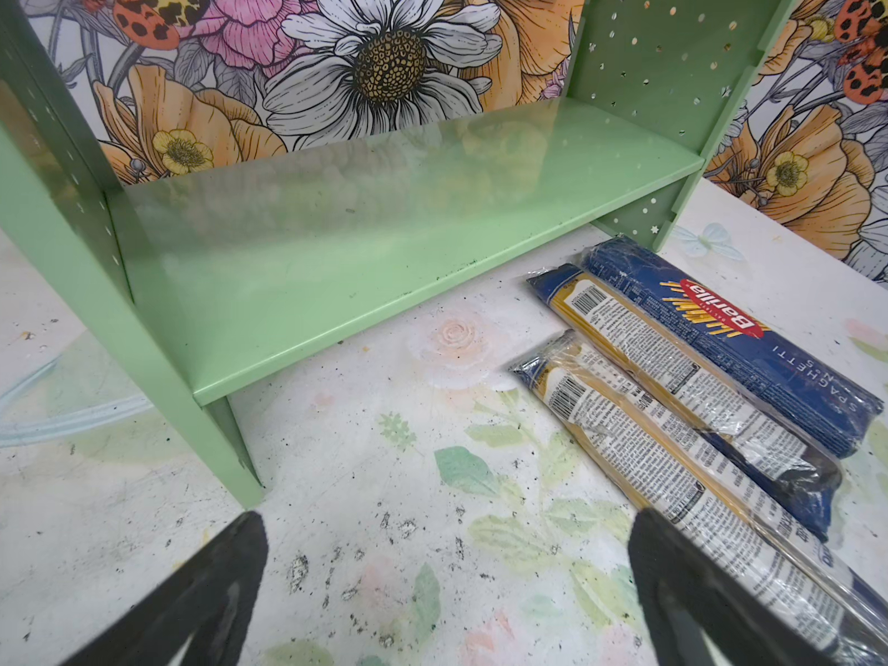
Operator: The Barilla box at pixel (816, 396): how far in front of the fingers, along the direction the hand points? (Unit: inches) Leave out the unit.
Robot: 7.4
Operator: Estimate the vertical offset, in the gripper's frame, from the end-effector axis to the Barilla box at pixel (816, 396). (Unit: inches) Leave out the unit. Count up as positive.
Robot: -4.1
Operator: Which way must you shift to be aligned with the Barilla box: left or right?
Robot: right
